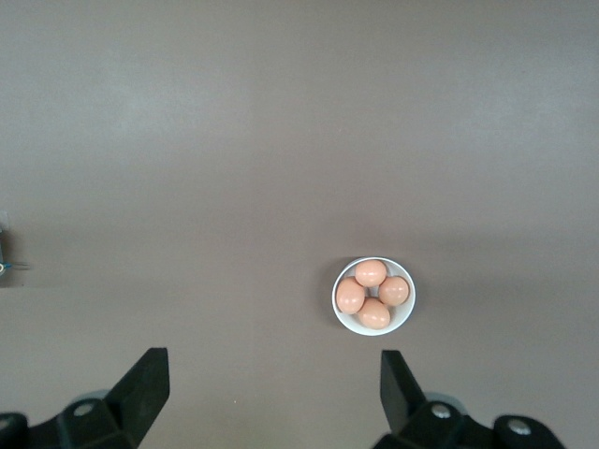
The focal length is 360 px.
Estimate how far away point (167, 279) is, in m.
0.566
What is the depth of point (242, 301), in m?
0.571
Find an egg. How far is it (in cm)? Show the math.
Location: (350, 295)
Edges: (350, 277), (350, 313)
Span in the image = 313 - 277 = 36 px
Physical span ~ 5.2 cm
Depth = focal length * physical span / span in the image = 360 * 5.2 / 36 = 52.0 cm
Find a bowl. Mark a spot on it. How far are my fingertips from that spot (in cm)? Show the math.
Where the fingertips would meet: at (277, 357), depth ~ 16.4 cm
Bowl: at (400, 312), depth ~ 53.1 cm
Ahead = object depth - fingertip depth = 53.1 - 16.4 = 36.7 cm
Right of the fingertips ~ 15.5 cm
Down from the fingertips ~ 6.8 cm
Total distance = sqrt(ahead**2 + right**2 + down**2) = sqrt(36.7**2 + 15.5**2 + 6.8**2) = 40.4 cm
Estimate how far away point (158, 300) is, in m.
0.573
